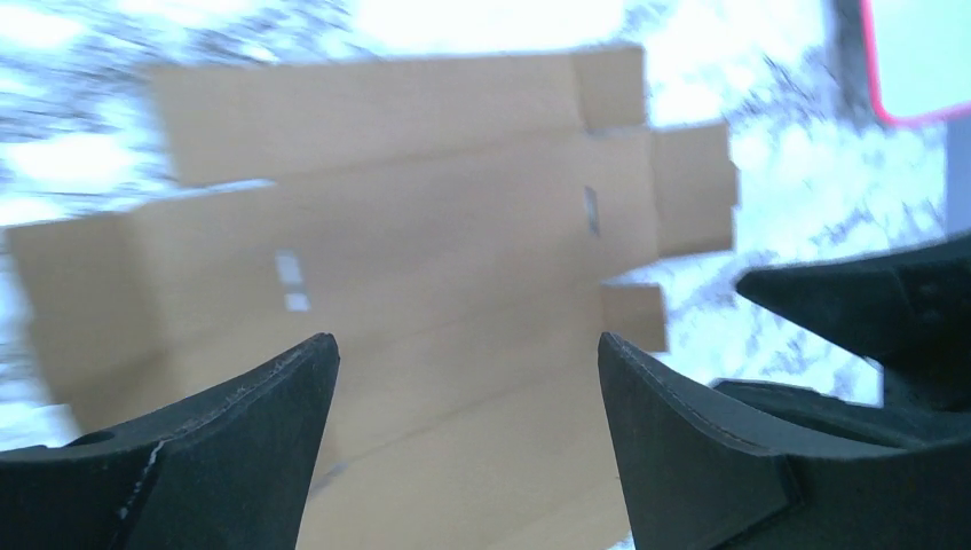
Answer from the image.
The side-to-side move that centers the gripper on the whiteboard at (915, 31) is 33.0 centimetres to the right.
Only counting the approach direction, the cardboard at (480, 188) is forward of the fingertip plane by 13.1 centimetres.
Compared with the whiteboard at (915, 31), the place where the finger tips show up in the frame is lower.
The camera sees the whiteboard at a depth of 37.0 centimetres.
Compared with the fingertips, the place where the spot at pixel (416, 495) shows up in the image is lower.
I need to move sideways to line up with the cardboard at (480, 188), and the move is 0.3 centimetres to the right.
